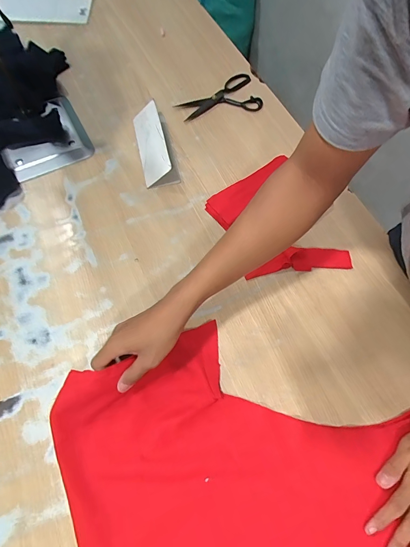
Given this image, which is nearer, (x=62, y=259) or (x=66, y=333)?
(x=66, y=333)

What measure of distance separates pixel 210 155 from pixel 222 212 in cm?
16.9

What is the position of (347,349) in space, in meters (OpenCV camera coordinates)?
(0.243, 0.130, 0.512)

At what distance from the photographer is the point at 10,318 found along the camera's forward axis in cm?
51.8

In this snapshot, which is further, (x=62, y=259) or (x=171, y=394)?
(x=62, y=259)

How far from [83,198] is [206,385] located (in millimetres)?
449

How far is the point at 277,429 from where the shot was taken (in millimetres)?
455

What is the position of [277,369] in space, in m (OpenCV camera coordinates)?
(0.120, 0.159, 0.495)

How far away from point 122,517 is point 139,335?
257 mm

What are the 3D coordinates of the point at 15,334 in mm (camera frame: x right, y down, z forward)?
(-321, 103, 507)

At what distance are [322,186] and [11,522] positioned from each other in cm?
59.9

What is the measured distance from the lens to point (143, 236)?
1.926 ft

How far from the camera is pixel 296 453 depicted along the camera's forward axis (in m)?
0.45

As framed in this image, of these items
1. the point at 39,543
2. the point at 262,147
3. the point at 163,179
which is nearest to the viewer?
the point at 39,543

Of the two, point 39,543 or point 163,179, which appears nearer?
point 39,543

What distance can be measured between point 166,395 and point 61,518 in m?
0.21

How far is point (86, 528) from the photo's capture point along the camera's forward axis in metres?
0.40

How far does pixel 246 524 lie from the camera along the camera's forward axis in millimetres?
417

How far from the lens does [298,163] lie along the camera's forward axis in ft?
1.18

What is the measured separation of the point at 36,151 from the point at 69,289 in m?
0.35

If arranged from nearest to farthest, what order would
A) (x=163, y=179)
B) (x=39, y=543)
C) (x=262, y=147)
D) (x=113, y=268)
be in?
1. (x=39, y=543)
2. (x=113, y=268)
3. (x=163, y=179)
4. (x=262, y=147)

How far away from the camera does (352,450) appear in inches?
17.55

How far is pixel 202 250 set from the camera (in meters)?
0.57
